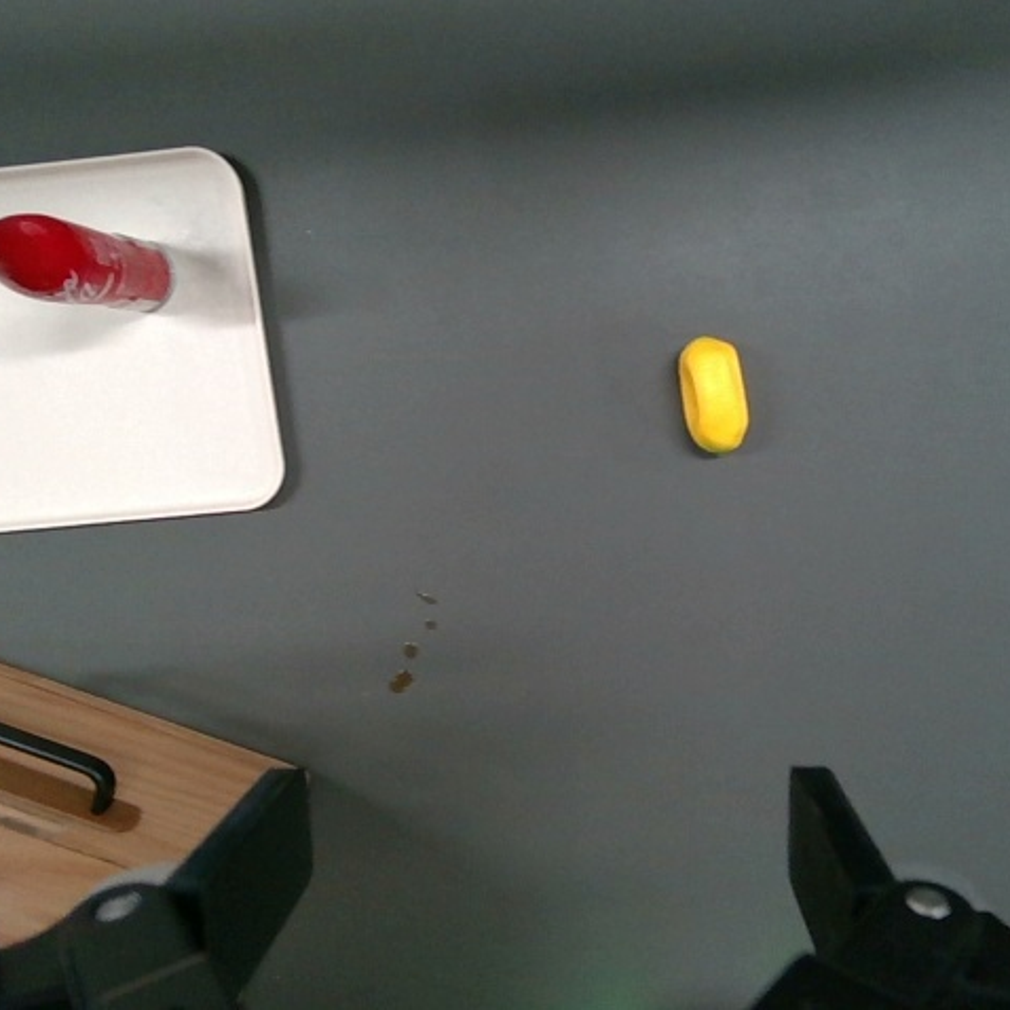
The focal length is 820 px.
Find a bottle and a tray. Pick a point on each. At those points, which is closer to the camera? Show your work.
Bottle: pixel (51, 260), depth ≈ 48.1 cm
Tray: pixel (96, 417), depth ≈ 62.2 cm
Compare the depths: 48.1 < 62.2
Closer: bottle
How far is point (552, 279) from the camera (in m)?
0.597
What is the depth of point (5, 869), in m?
0.470
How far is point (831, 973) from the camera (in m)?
0.077
